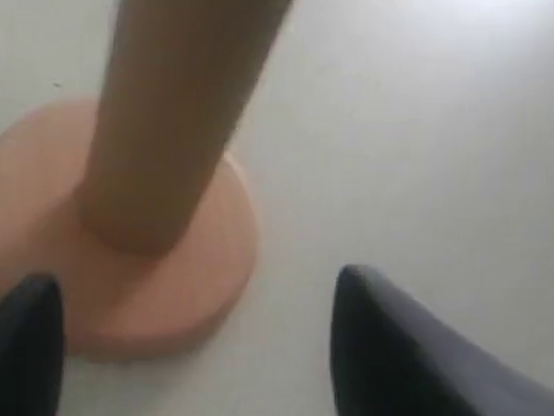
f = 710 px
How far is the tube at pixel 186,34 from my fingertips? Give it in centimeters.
10.2
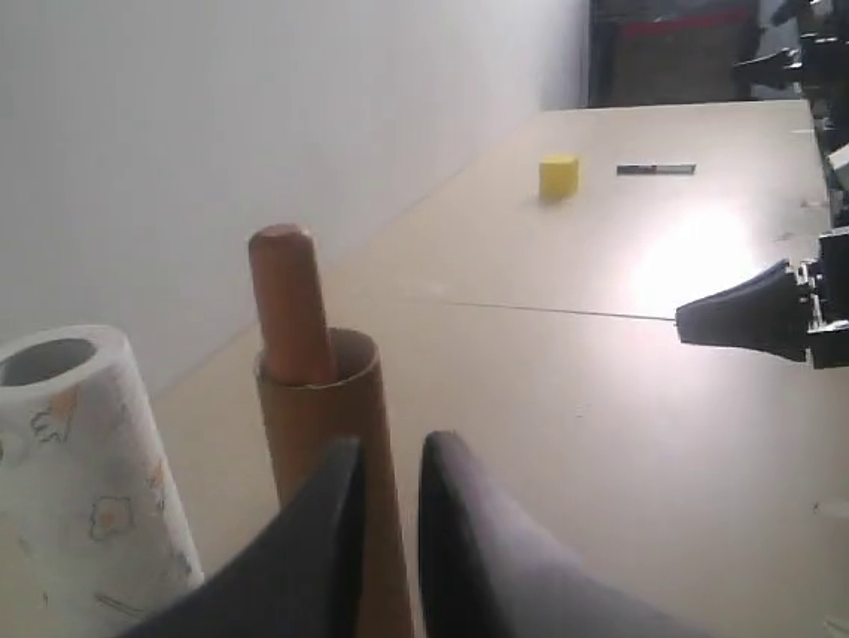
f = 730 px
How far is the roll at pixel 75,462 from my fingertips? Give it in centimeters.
27.2
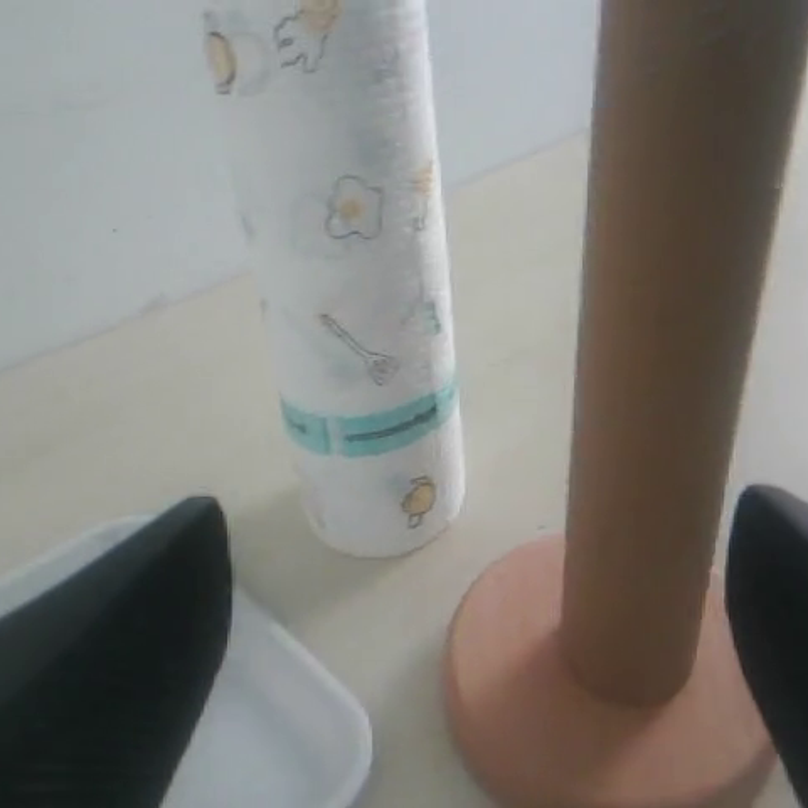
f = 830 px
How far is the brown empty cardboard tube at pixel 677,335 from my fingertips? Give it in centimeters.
11.7
